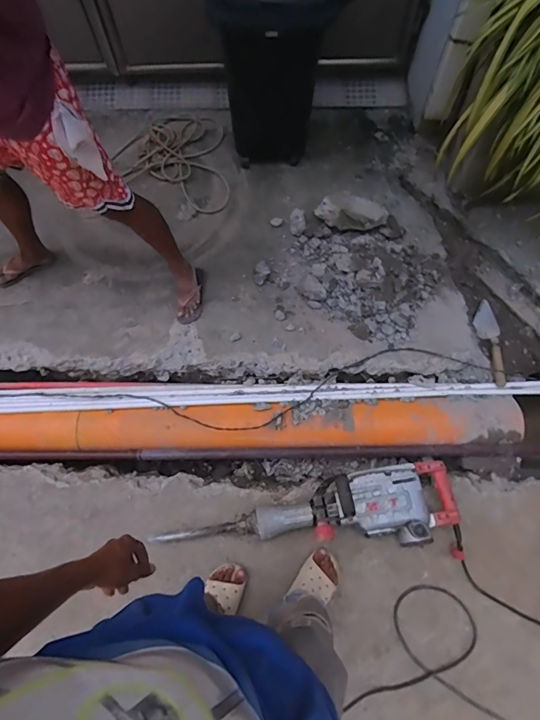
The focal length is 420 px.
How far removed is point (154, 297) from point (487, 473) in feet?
4.281

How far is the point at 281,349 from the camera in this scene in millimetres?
1469

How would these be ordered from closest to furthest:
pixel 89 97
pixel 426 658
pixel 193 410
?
1. pixel 426 658
2. pixel 193 410
3. pixel 89 97

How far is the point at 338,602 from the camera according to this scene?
117.3 cm

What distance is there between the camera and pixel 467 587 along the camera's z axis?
1.176m

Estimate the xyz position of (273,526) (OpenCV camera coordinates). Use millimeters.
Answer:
(9, 467, 1171)

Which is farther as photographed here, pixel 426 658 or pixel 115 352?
pixel 115 352

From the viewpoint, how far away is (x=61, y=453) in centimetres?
140.2

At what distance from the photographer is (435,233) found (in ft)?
5.533

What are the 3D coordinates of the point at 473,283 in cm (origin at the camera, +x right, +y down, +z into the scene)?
(79.8, -30.0, 163.7)

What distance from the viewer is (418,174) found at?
1.756 metres

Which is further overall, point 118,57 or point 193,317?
point 118,57

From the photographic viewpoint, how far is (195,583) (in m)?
0.495

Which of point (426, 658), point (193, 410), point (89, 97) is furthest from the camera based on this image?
point (89, 97)

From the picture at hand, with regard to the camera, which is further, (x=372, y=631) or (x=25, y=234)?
(x=25, y=234)

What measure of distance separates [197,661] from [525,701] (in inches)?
47.44

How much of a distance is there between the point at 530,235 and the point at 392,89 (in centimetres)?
84.8

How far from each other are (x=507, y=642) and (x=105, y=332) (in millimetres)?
1549

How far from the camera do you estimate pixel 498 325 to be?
1.582m

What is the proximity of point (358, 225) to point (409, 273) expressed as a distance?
257mm

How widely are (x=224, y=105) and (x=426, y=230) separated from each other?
3.452 ft

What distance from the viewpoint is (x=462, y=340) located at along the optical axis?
1478 mm

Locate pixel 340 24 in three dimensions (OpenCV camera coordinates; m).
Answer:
(0.271, -1.296, 1.609)
